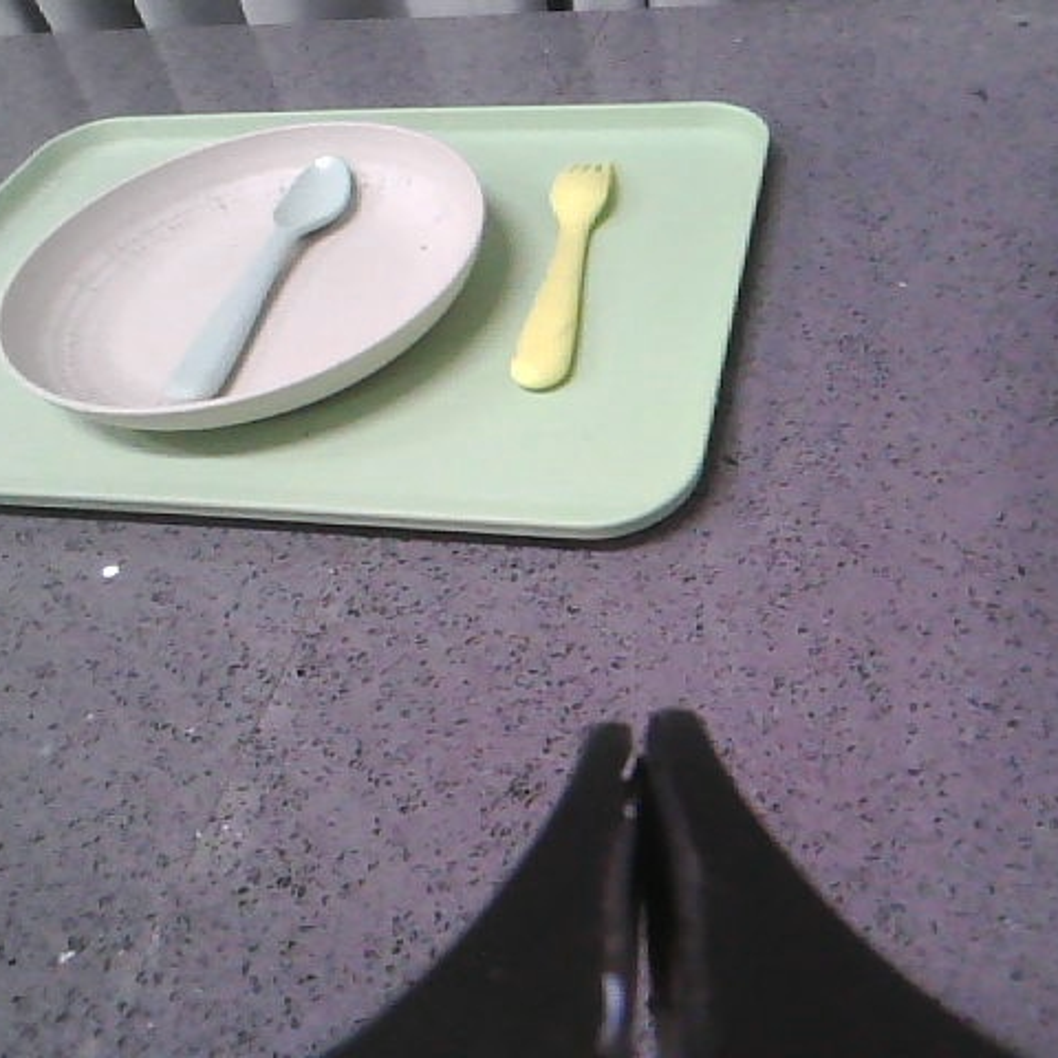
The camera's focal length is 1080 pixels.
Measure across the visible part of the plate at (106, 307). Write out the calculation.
Physical size ≈ 19.1 cm
Edges: (5, 360), (482, 201)
Size in pixels = sqrt((482 - 5)^2 + (360 - 201)^2) = 503 px
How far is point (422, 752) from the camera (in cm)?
30.3
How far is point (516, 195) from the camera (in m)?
0.496
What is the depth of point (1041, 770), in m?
0.275
